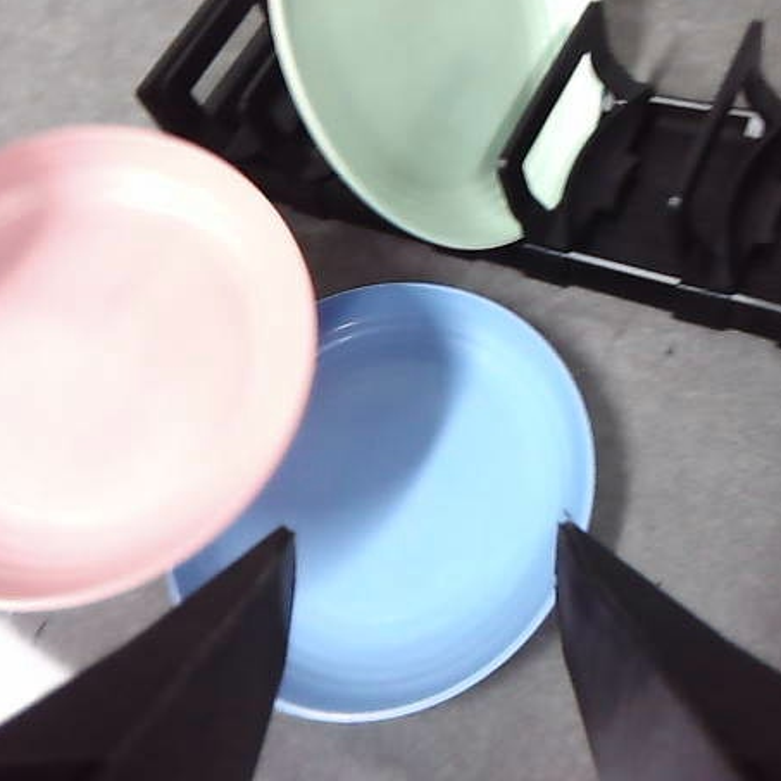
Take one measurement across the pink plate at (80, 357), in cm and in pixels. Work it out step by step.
Actual span ≈ 19.2 cm
Edge pixels: (86, 126), (86, 602)
Span in pixels = 602 − 126 = 476 px
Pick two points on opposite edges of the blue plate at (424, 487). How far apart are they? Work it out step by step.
Actual span ≈ 19.2 cm
Edge pixels: (292, 715), (514, 313)
Span in pixels = √((514 − 292)² + (715 − 313)²) = 459 px
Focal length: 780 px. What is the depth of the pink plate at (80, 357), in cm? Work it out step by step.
Depth = focal length × actual span ÷ span in pixels = 780 × 19.2 ÷ 476 = 31.5 cm
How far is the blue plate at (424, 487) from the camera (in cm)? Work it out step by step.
Depth = focal length × actual span ÷ span in pixels = 780 × 19.2 ÷ 459 = 32.6 cm
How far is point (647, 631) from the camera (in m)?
0.09
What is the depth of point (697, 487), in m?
0.33
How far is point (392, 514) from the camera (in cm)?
35.5
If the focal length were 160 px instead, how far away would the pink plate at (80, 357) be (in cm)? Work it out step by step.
Depth = focal length × actual span ÷ span in pixels = 160 × 19.2 ÷ 476 = 6.5 cm
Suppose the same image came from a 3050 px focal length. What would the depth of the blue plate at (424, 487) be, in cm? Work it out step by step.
Depth = focal length × actual span ÷ span in pixels = 3050 × 19.2 ÷ 459 = 127.6 cm
